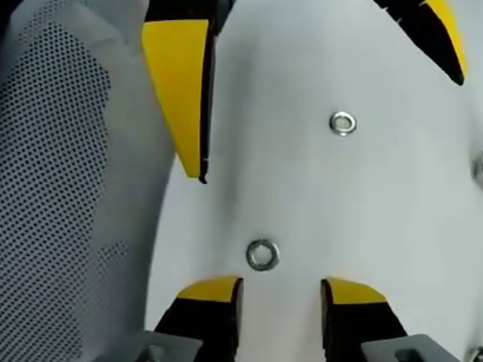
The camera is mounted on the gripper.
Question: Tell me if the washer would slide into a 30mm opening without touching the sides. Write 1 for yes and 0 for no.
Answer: 1

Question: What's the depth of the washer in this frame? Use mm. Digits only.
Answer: 136

